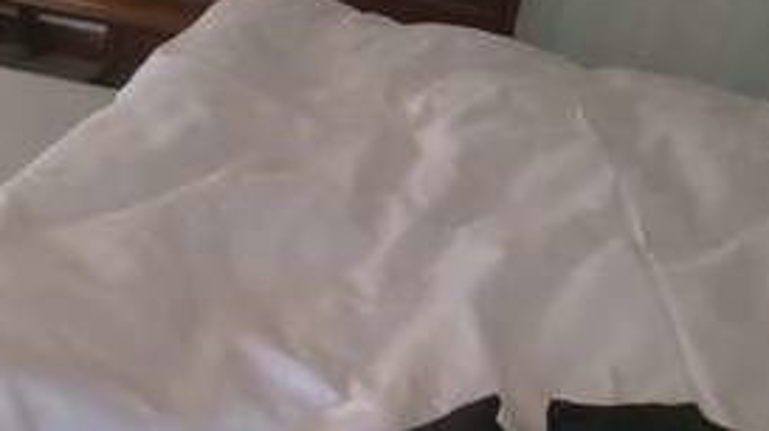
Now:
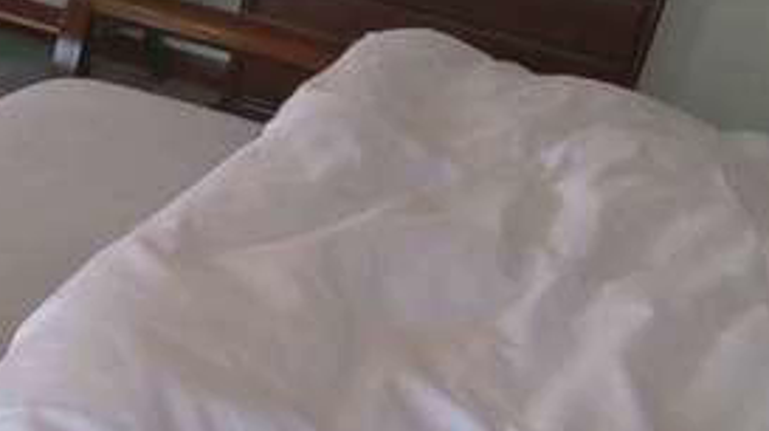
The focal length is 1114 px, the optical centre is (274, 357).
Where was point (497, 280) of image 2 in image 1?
[348, 233]
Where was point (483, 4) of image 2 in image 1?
out of view
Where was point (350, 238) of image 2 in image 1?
[193, 201]
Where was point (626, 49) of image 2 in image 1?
out of view
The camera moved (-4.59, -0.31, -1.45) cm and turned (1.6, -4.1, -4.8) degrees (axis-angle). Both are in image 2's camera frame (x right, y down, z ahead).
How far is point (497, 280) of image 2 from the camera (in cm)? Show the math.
Match in image 1: (348, 233)
Lens distortion: small
Without the rotation = (348, 233) rotated by (-1.6, 4.1, 4.8) degrees = (437, 274)
Shift in x = 437 − 497 = -60 px
Pixels from centre = 437 − 274 = 163 px
Depth = (focal length × move right − pixels from centre × move ahead) / shift = (1114 × (-4.59) − 163 × (-1.45)) / (-60) = (-5113.26 − (-236.35)) / (-60) = -4876.91 / (-60) = 81.3 cm
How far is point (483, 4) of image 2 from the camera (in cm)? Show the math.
Match in image 1: out of view, so can't triangulate
Depth by eye ≈ 305.1 cm
